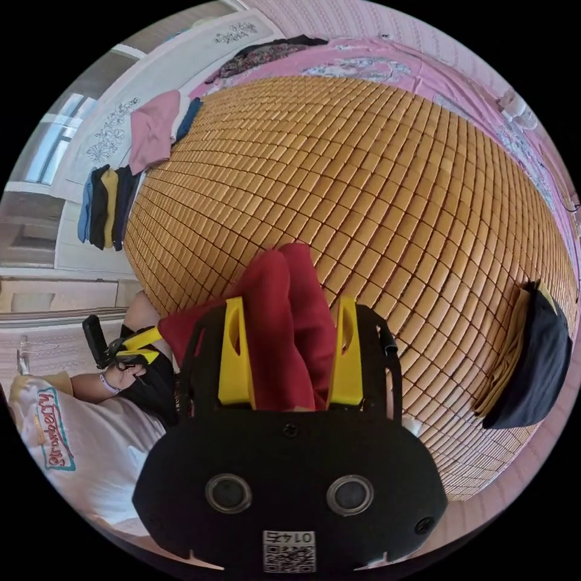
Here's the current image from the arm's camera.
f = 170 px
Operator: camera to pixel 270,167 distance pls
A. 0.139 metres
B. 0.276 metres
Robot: B
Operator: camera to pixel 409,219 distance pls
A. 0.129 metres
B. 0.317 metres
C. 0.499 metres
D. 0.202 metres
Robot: D
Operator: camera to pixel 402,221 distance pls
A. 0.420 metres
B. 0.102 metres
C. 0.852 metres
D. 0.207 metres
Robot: D
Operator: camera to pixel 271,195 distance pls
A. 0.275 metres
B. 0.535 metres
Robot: A
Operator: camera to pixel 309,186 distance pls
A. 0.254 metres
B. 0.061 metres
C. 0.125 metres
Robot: A
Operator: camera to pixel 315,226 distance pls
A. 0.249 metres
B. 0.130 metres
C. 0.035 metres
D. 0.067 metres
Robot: A
